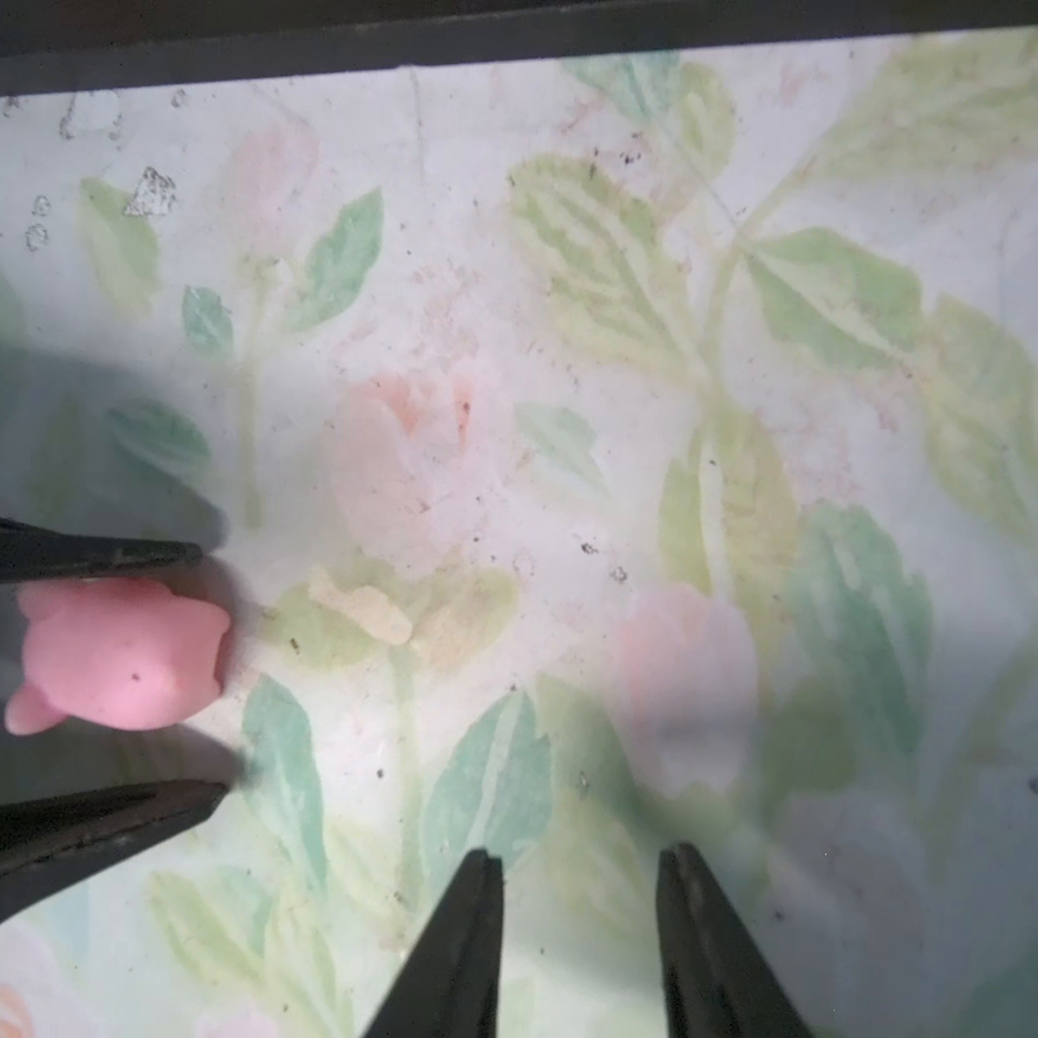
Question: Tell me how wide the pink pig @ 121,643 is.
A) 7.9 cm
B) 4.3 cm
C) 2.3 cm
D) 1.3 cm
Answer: B) 4.3 cm

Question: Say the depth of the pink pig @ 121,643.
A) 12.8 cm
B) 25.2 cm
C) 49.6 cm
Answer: A) 12.8 cm

